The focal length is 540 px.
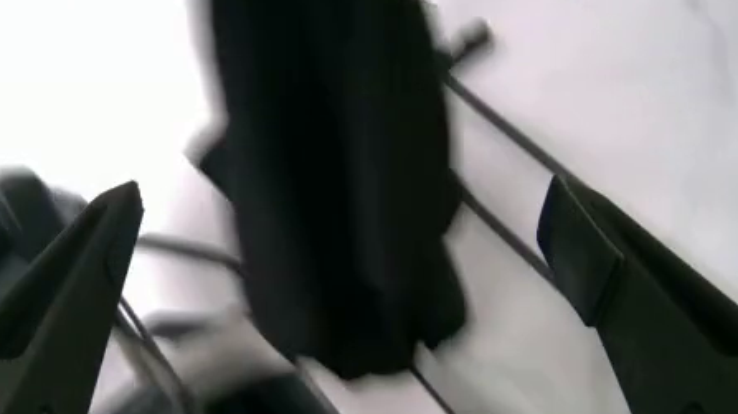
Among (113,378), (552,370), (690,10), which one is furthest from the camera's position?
(690,10)

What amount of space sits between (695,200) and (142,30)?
1160 millimetres

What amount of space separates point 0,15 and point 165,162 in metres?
0.76

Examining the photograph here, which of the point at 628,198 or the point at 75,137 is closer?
the point at 628,198

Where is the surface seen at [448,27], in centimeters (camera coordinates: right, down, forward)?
(15.4, -35.9, 109.7)

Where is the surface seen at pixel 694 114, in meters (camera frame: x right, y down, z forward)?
(0.530, -0.152, 0.948)

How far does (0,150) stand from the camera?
44.62 inches

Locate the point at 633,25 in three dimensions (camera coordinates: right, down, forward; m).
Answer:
(0.474, -0.329, 1.033)

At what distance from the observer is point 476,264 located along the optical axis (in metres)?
0.89

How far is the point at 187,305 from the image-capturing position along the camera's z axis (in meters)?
0.91

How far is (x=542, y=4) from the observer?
1081mm

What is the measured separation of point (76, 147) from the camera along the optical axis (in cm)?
110.3

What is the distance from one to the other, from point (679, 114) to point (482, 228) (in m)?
0.38

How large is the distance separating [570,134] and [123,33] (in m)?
1.01

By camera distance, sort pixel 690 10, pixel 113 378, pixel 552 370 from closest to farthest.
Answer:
pixel 113 378
pixel 552 370
pixel 690 10

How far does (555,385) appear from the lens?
0.81 meters

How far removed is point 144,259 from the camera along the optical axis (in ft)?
3.15

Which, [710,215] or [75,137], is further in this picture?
[75,137]

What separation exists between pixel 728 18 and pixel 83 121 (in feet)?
4.18

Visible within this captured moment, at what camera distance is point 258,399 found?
1.984 feet

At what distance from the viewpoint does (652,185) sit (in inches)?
35.80

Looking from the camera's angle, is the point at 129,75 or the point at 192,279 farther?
the point at 129,75

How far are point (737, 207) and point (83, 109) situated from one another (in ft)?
4.09
